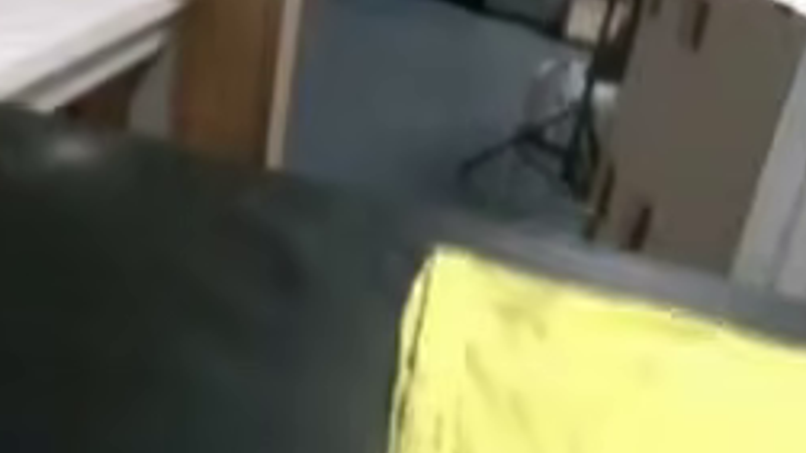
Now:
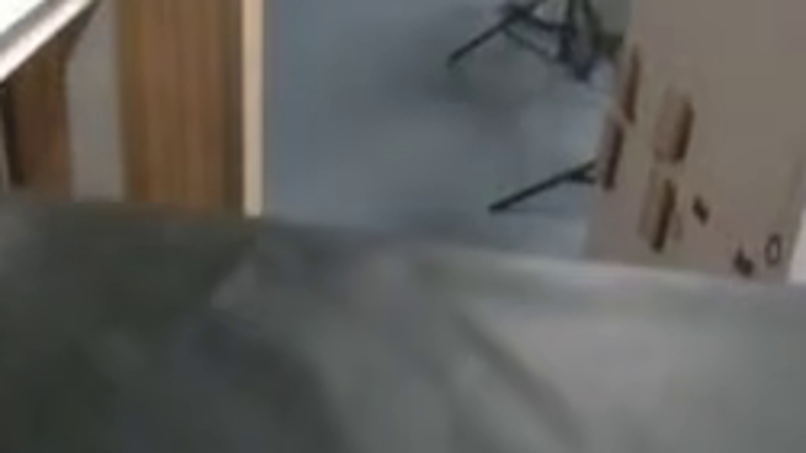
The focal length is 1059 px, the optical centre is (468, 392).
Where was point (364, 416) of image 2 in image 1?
[317, 264]
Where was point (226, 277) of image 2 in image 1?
[241, 193]
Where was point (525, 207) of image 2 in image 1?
hidden
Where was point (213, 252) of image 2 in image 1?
[236, 178]
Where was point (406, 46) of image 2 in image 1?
[421, 150]
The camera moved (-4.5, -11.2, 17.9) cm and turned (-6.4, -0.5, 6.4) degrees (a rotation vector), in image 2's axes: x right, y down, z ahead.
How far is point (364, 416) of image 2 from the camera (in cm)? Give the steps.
In image 1: (317, 264)
Lens distortion: small
Corrected for the turn = (317, 264) rotated by (6.4, 0.5, -6.4) degrees = (303, 160)
Disparity in y = 160 - 416 = -256 px
Pixels from centre = 160 - 392 = -232 px
Depth = (focal length * move down - pixels from centre * move ahead) / disparity = (1059 * (-11.2) - (-232) * 17.9) / (-256) = (-11860.8 - (-4152.8)) / (-256) = -7708 / (-256) = 30.1 cm
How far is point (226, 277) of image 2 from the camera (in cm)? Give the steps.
In image 1: (241, 193)
Lens distortion: small
Corrected for the turn = (241, 193) rotated by (6.4, 0.5, -6.4) degrees = (217, 95)
Disparity in y = 95 - 277 = -182 px
Pixels from centre = 95 - 392 = -297 px
Depth = (focal length * move down - pixels from centre * move ahead) / disparity = (1059 * (-11.2) - (-297) * 17.9) / (-182) = (-11860.8 - (-5316.3)) / (-182) = -6544.5 / (-182) = 36.0 cm
